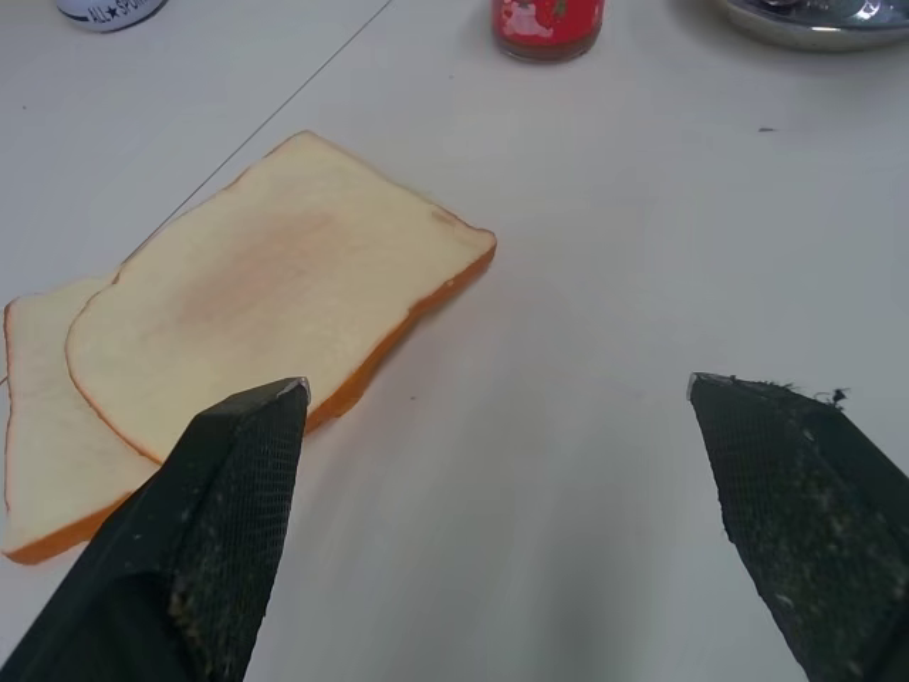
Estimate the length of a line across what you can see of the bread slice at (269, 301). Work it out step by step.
True span ≈ 14.6 cm
Edge pixels: (132, 443), (386, 181)
Span in the image = √((386 − 132)² + (443 − 181)²) = 365 px
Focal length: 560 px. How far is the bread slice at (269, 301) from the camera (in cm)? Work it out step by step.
Distance = focal length × true span / span in the image = 560 × 14.6 / 365 = 22.4 cm
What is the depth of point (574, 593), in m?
0.17
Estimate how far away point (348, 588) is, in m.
0.17
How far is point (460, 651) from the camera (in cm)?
16.3
